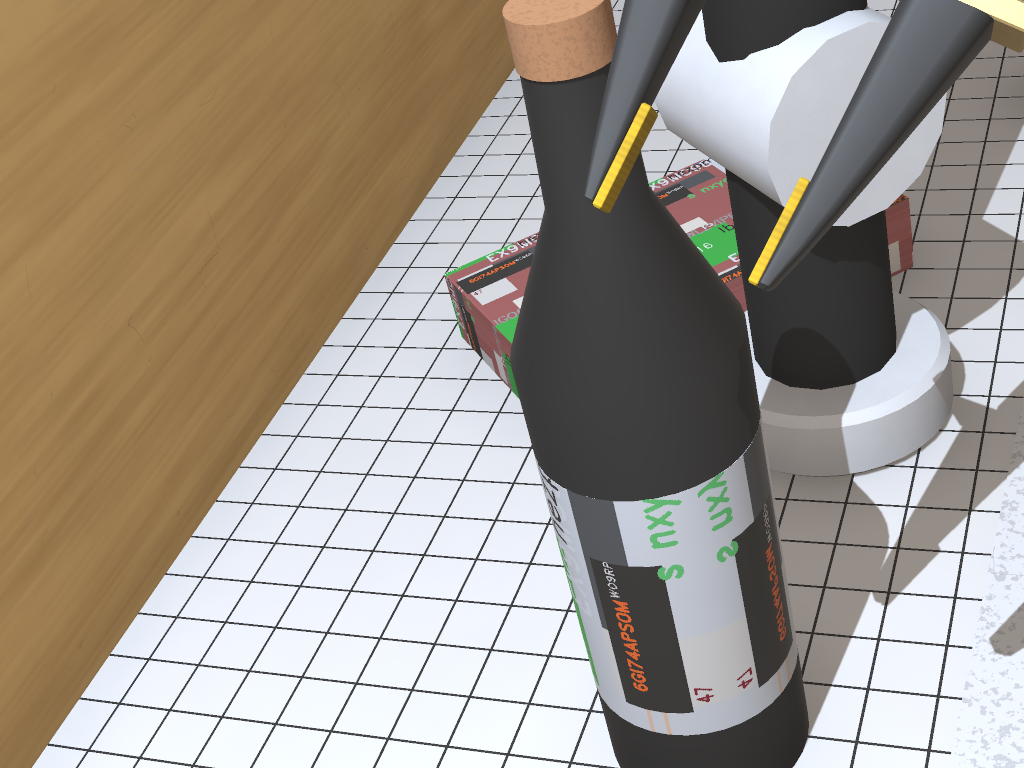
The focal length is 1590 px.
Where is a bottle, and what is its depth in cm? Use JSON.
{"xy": [648, 440], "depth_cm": 48.1}
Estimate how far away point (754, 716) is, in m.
0.56
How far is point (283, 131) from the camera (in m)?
0.84
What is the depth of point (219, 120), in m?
0.79
